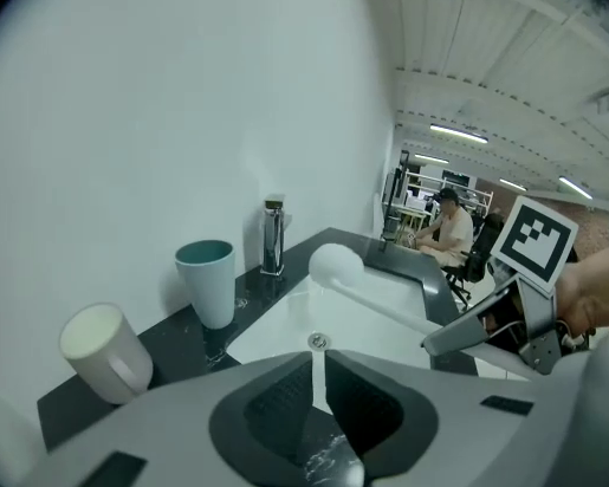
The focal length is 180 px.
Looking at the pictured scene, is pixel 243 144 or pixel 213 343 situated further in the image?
pixel 243 144

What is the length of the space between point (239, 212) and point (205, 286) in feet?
0.75

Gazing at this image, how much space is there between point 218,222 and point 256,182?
150mm

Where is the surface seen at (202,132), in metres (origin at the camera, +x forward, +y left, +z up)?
(0.287, 0.189, 0.207)

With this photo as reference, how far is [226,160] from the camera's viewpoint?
0.36 metres

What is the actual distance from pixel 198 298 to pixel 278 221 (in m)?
0.26

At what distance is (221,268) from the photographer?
273 millimetres

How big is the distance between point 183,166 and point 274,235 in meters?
0.26

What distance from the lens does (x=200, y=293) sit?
265 mm

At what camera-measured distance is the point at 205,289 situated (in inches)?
10.47

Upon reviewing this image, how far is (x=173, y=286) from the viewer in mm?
318

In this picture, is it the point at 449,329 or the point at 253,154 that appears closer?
the point at 449,329

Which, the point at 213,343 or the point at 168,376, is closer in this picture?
the point at 168,376

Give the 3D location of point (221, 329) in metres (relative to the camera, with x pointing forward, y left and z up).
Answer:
(0.310, 0.164, -0.164)

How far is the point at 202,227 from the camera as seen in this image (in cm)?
35.5

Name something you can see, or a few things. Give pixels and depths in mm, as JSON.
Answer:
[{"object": "brush", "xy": [336, 270], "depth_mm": 348}]

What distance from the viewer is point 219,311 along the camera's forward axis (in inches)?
11.59

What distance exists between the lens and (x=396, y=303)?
472 mm
